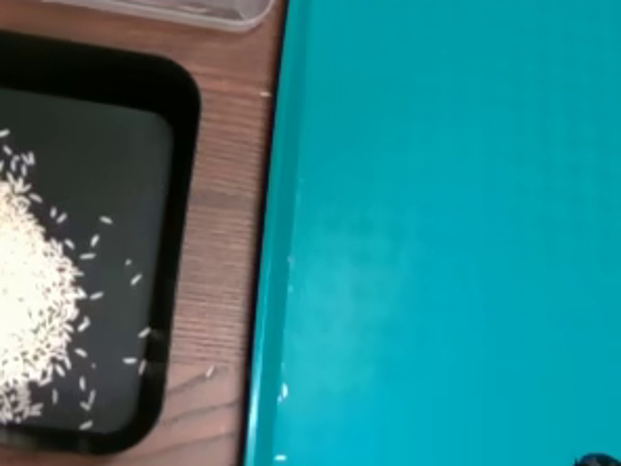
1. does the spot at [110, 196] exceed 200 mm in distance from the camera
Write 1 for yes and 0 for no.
1
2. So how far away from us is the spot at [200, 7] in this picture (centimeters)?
approx. 36.8 cm
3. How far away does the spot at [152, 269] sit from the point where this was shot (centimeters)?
approx. 32.9 cm
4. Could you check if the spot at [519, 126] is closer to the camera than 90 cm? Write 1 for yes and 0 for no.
1
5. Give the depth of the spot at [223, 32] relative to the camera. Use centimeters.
approx. 38.0 cm
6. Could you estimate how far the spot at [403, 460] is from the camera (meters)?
approx. 0.337 m
